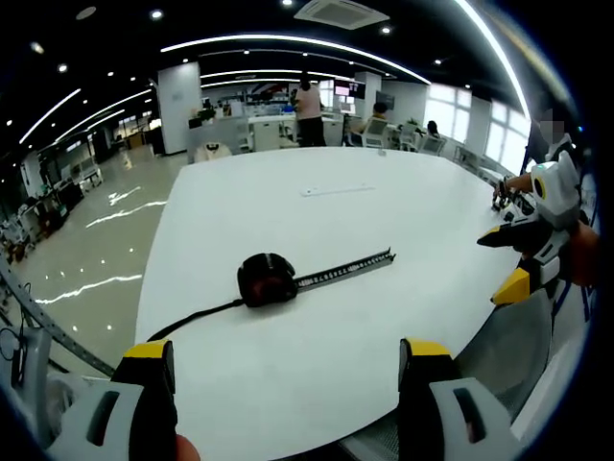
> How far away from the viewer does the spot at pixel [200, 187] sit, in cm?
Approximately 68.0 cm.
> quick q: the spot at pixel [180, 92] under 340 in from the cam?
Yes.
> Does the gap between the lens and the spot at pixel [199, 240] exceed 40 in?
No.
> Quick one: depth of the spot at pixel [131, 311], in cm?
Approximately 112.1 cm.
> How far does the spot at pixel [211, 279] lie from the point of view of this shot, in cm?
Approximately 35.8 cm.
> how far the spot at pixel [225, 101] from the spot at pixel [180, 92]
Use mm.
Approximately 1634 mm.
